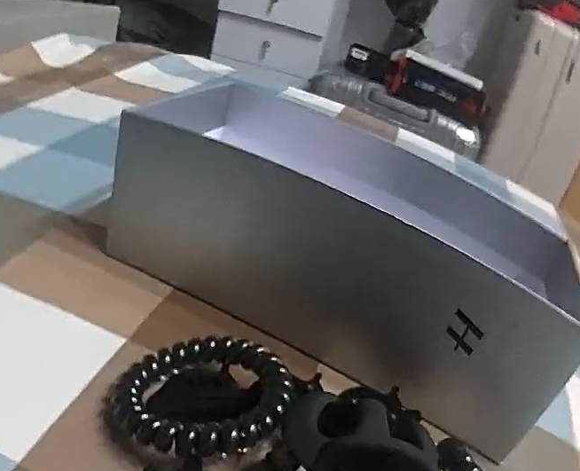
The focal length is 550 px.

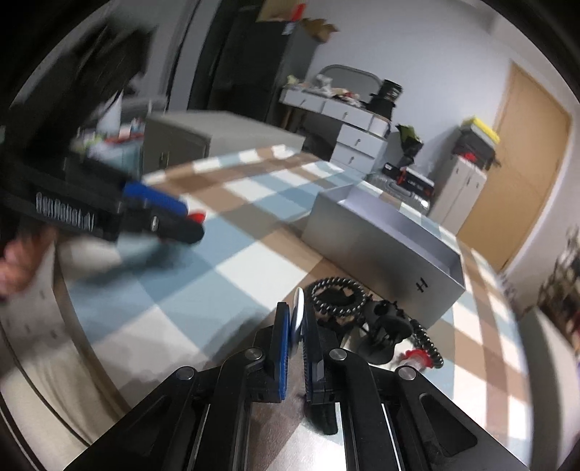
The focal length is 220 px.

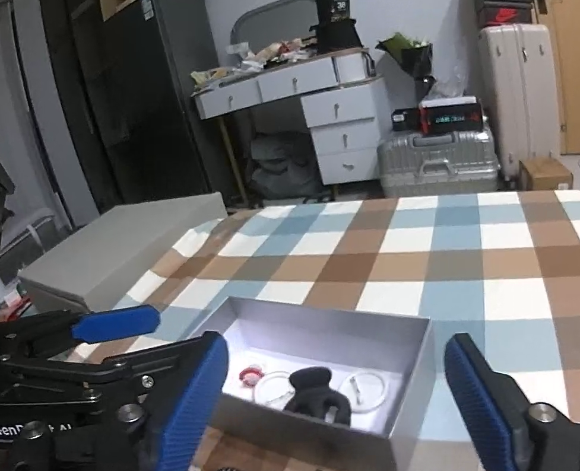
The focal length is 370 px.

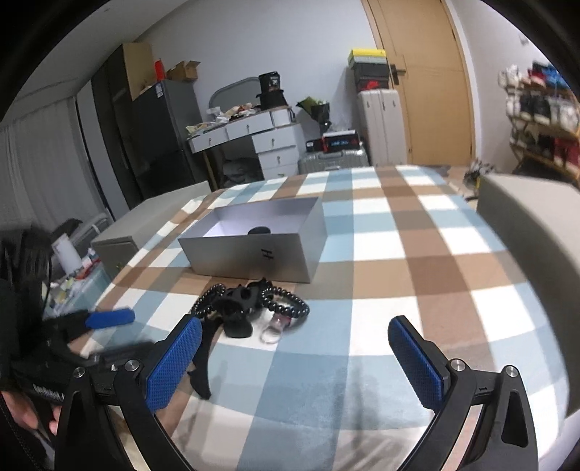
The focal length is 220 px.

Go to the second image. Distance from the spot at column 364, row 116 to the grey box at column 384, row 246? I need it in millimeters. 1607 mm
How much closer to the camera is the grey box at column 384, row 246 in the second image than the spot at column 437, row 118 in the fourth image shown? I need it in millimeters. 1336 mm
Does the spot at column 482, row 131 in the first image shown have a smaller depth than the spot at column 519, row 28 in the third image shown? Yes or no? no
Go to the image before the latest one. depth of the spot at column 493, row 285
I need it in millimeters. 326 mm
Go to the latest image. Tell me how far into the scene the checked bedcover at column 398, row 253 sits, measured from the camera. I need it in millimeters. 255 mm
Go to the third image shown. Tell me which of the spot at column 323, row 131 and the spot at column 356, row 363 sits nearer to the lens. the spot at column 356, row 363
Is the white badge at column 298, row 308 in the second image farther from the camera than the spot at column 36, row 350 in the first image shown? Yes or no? no
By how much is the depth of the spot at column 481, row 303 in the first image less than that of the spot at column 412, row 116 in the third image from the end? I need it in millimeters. 1384 mm
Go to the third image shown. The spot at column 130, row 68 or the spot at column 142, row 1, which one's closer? the spot at column 142, row 1
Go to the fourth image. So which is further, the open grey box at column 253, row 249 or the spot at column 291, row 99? the spot at column 291, row 99
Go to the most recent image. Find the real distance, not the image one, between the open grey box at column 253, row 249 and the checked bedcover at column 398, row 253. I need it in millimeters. 174 mm
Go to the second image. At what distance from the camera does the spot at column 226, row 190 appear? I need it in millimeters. 309 mm
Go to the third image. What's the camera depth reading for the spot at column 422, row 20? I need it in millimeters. 1644 mm
